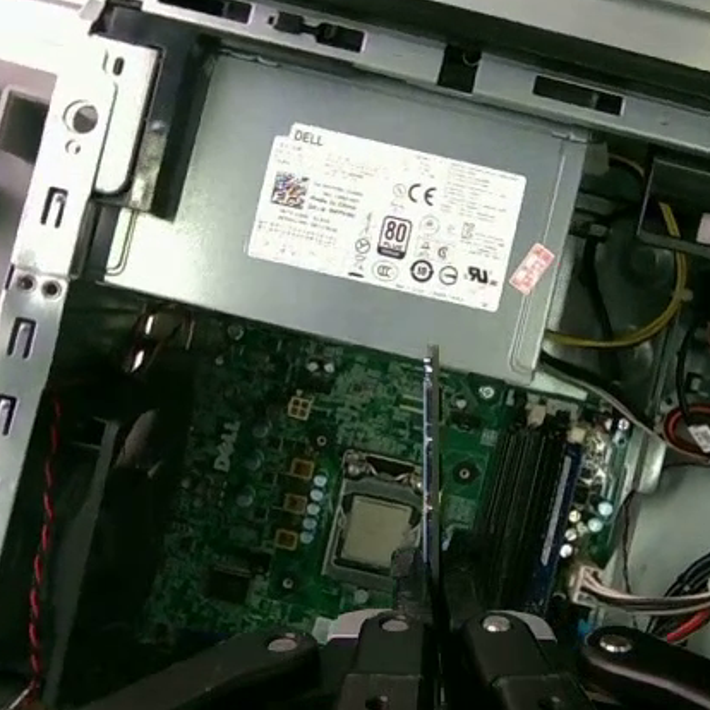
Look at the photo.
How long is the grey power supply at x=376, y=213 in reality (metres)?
0.113 m.
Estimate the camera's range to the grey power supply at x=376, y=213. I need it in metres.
0.206 m.
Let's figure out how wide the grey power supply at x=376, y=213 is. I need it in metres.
0.079 m.
